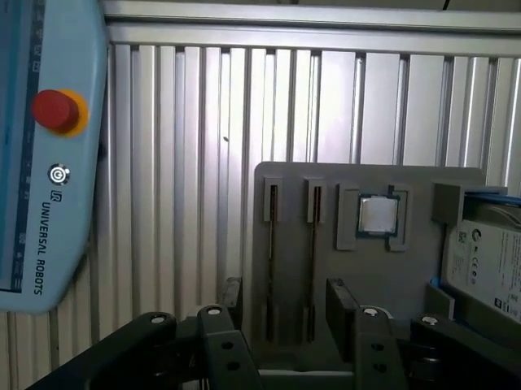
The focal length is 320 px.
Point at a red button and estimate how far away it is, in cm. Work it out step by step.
Position in the image: (54, 110)
Opposite edges: (46, 128), (63, 94)
Size in the image = sqrt((63 - 46)**2 + (128 - 94)**2) = 38 px
Physical size ~ 2.8 cm
Depth = focal length * physical size / size in the image = 320 * 2.8 / 38 = 23.6 cm
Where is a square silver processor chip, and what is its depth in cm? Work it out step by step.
Position in the image: (377, 215)
Opposite edges: (359, 213), (396, 216)
Size in the image = sqrt((396 - 359)**2 + (216 - 213)**2) = 37 px
Physical size ~ 3.3 cm
Depth = focal length * physical size / size in the image = 320 * 3.3 / 37 = 28.5 cm
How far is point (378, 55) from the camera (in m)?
0.281
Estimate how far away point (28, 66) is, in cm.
25.0
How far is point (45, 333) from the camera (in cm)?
30.6
